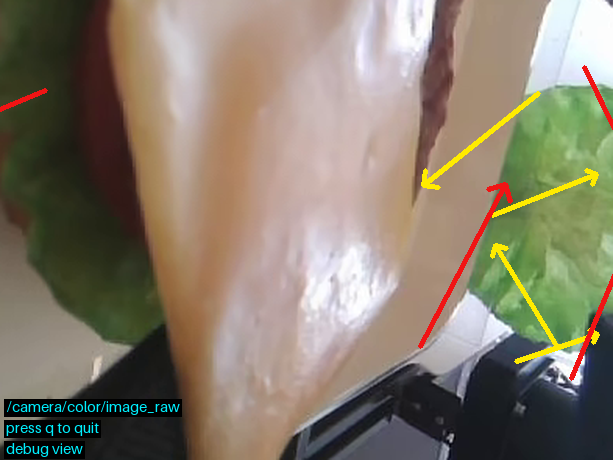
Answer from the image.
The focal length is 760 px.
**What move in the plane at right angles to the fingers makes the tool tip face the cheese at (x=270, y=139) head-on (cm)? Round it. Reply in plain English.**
The gripper is lined up with the cheese at (x=270, y=139) once it moves 2 centimeters to the left and 4 centimeters up.

